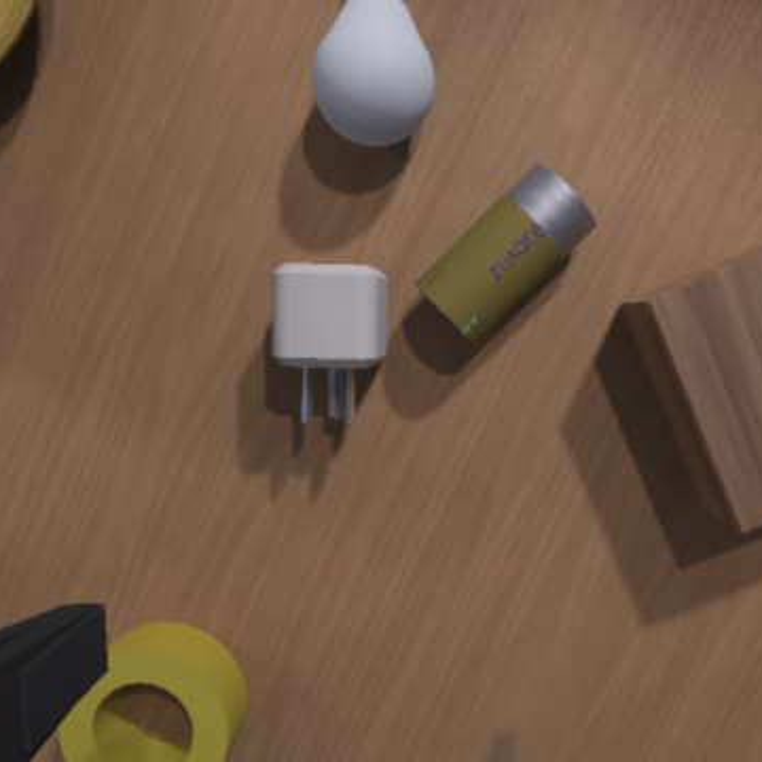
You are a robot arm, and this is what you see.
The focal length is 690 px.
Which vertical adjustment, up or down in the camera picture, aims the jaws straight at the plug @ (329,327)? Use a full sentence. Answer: To face the plug @ (329,327) head-on, the arm should shift in its camera frame up.
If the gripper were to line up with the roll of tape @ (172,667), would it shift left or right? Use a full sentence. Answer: In this image, the roll of tape @ (172,667) sits on the gripper's left.
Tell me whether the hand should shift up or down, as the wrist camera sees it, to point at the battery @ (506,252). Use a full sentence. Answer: Seen from the hand camera, aiming at the battery @ (506,252) calls for a shift up.
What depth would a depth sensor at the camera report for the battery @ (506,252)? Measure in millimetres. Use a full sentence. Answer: In this image, the depth of the battery @ (506,252) is roughly 194 mm.
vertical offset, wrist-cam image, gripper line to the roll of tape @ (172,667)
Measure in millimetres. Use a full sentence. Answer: In the tool frame, the up-or-down offset from the tool line to the roll of tape @ (172,667) is 66 mm down.
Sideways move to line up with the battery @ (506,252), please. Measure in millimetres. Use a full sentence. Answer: In the left-right direction, the battery @ (506,252) is displaced from the claw by 14 mm to the right.
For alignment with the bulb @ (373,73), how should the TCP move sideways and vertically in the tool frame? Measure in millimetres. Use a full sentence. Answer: In its own frame, the gripper should go toward the bulb @ (373,73) by 22 mm to the left and 106 mm up.
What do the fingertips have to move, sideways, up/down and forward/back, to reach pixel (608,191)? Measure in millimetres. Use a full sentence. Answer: For the jaws to reach pixel (608,191), they need to travel 47 mm to the right, 81 mm up and 132 mm forward.
